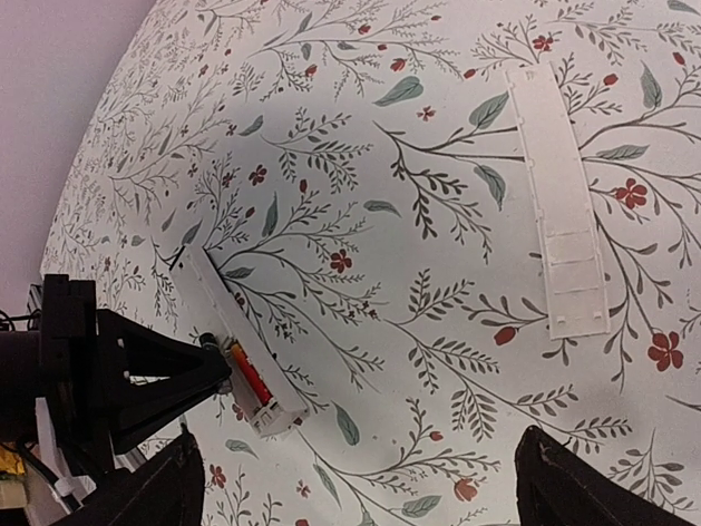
Say how far the surface at <568, 358> is from the thin flat white cover strip at pixel <558, 196>. Tell me briefly.
Estimated: 7.7 centimeters.
Say how far the white remote control at pixel <213, 291> is from the surface at <402, 106>. Tell me briefly.
Estimated: 17.2 centimeters.
Say how far the surface at <361, 299> is from the surface at <449, 183>. Tell me briefly.
Estimated: 8.0 centimeters.
Say how far the surface at <372, 245> is from the surface at <304, 243>. Tell me briefly.
Estimated: 4.8 centimeters.
Which object, the surface at <361, 299> or the white remote control at pixel <213, 291>, has more distance to the camera? Answer in a sentence.
That's the white remote control at pixel <213, 291>.
is the surface at <468, 36> behind the thin flat white cover strip at pixel <558, 196> depth-wise
True or false?
True.
